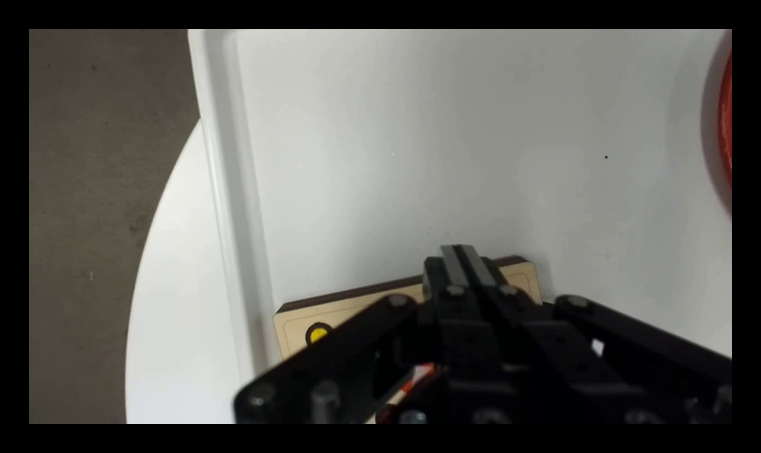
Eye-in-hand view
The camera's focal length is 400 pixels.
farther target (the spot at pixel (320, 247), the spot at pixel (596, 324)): The spot at pixel (320, 247).
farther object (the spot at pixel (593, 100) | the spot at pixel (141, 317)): The spot at pixel (141, 317).
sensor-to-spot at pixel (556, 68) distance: 297 millimeters.
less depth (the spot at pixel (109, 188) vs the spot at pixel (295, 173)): The spot at pixel (295, 173).
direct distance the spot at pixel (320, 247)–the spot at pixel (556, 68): 223 millimeters.
